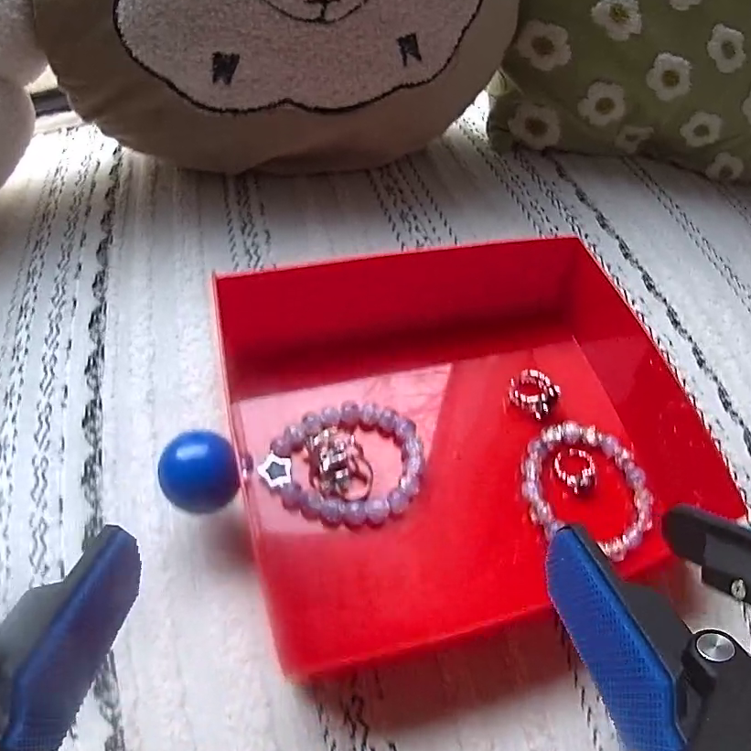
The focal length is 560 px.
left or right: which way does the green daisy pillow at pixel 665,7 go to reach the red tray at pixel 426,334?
left
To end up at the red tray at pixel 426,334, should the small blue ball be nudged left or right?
right
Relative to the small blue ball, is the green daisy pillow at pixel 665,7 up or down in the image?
up
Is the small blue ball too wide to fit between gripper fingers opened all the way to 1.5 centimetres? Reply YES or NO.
YES.
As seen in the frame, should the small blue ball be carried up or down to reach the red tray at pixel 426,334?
up
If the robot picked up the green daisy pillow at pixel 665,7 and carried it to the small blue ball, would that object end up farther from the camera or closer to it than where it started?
closer
